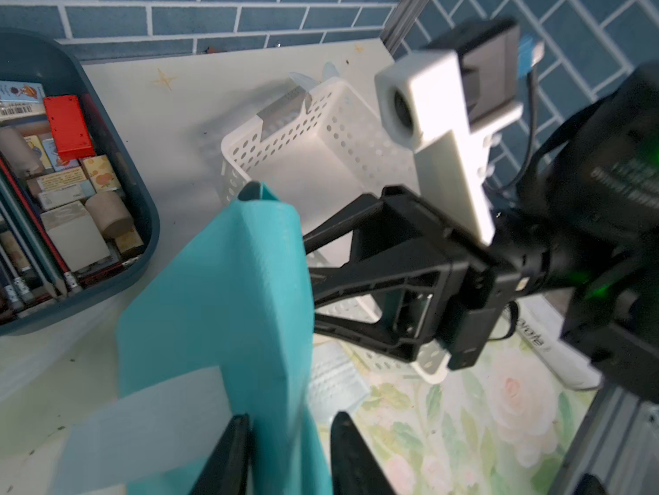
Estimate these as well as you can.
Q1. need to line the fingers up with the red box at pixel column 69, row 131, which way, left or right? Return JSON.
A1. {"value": "left"}

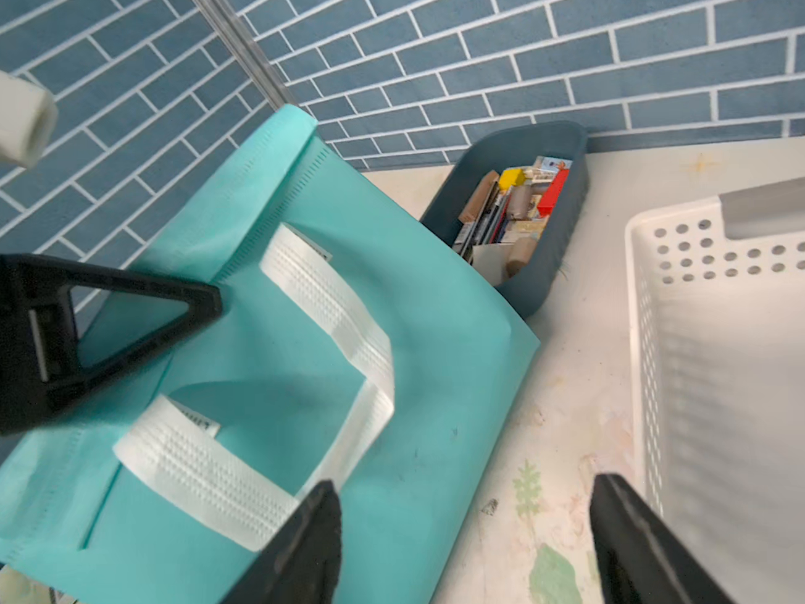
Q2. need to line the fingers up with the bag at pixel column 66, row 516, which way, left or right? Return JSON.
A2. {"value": "left"}

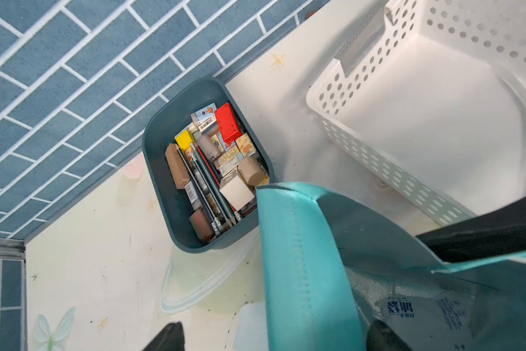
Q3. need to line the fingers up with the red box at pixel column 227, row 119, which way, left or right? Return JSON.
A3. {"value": "left"}

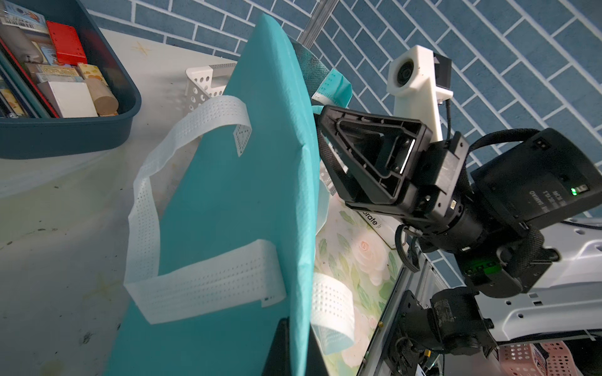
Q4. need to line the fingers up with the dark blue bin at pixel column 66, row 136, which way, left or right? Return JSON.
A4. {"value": "left"}

